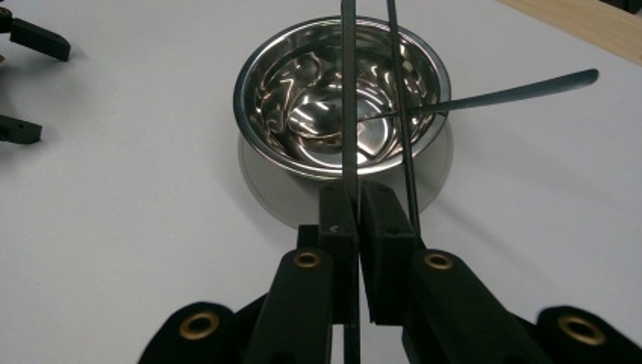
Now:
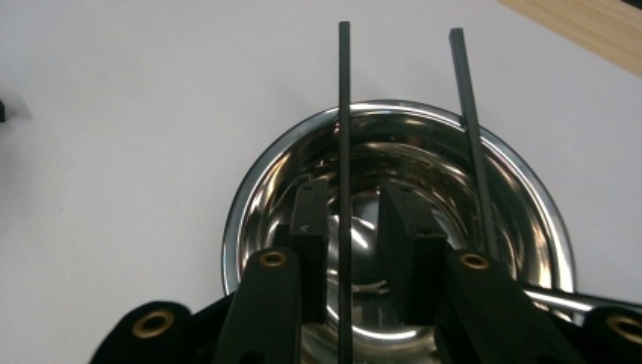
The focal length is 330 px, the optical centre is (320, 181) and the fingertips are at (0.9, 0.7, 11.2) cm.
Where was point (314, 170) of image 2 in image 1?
[291, 66]
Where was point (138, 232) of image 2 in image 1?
[170, 125]
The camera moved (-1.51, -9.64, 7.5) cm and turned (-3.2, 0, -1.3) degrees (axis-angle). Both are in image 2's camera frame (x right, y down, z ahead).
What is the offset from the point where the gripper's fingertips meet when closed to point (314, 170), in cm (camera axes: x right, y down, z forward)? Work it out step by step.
Same point in image 1: (291, 66)
Lens distortion: small
Without the rotation = (291, 66) rotated by (3.2, 0, 1.3) degrees = (293, 44)
Disparity in y = 44 − 170 = -126 px
Pixels from centre = 44 − 181 = -137 px
Depth = (focal length × move down − pixels from centre × move ahead) ÷ disparity = (330 × (-9.64) − (-137) × 7.5) ÷ (-126) = (-3181.2 − (-1027.5)) ÷ (-126) = -2153.7 ÷ (-126) = 17.1 cm
Right of the camera = (x − centre x) × depth ÷ focal length = (314 − 320) × 17.1 ÷ 330 = -0.3 cm
Down from the camera = (y − centre y) × depth ÷ focal length = (170 − 181) × 17.1 ÷ 330 = -0.6 cm
Offset = (right, down, depth) − fingertips = (-0.3, -0.6, 17.1) − (0.9, 0.7, 11.2) = (-1.2, -1.3, 5.9) cm
Would closing now pinch that exact spot? no
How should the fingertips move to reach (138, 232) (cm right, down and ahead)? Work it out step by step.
Same point in image 1: (170, 125)
Lens distortion: small
Without the rotation = (170, 125) rotated by (3.2, 0, 1.3) degrees = (170, 102)
Disparity in y = 102 − 232 = -130 px
Pixels from centre = 102 − 181 = -79 px
Depth = (focal length × move down − pixels from centre × move ahead) ÷ disparity = (330 × (-9.64) − (-79) × 7.5) ÷ (-130) = (-3181.2 − (-592.5)) ÷ (-130) = -2588.7 ÷ (-130) = 19.9 cm
Right of the camera = (x − centre x) × depth ÷ focal length = (138 − 320) × 19.9 ÷ 330 = -11.0 cm
Down from the camera = (y − centre y) × depth ÷ focal length = (232 − 181) × 19.9 ÷ 330 = 3.1 cm
Offset = (right, down, depth) − fingertips = (-11.0, 3.1, 19.9) − (0.9, 0.7, 11.2) = (-11.9, 2.4, 8.7) cm
Would closing now pinch that exact spot? no
